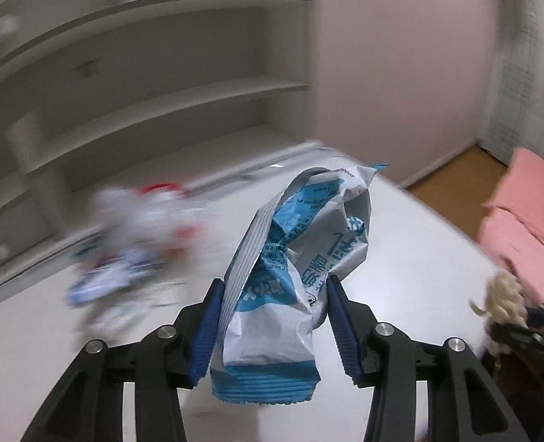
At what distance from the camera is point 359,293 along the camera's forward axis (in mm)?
241

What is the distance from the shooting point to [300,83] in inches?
16.29

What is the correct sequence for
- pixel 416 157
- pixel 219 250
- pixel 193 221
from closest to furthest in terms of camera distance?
pixel 193 221 → pixel 219 250 → pixel 416 157

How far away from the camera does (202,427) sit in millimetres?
146

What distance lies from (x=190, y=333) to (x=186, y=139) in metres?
0.49

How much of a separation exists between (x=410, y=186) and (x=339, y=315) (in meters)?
1.74

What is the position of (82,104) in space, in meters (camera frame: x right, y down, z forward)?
(-0.338, -0.207, 0.320)

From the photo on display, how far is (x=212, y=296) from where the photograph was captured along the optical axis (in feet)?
0.33

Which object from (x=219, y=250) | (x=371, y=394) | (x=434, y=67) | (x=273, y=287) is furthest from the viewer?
(x=434, y=67)

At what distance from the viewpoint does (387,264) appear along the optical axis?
26.7 cm

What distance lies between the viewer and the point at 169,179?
15.99 inches

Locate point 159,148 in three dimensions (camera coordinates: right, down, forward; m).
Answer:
(-0.230, -0.148, 0.467)

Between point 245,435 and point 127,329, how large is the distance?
15.4 cm

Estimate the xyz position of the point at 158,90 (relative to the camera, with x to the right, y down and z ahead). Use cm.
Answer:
(-21.4, -24.6, 39.7)

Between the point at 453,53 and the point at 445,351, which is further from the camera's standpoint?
the point at 453,53

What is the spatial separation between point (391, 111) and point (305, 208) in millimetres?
1052

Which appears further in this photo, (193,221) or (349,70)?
(349,70)

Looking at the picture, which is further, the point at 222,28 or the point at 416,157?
the point at 416,157

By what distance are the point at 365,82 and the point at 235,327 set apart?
91.6cm

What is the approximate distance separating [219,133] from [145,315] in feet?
1.38

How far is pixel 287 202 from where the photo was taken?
0.13 metres

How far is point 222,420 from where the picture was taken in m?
0.15

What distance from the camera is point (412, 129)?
111.4 cm
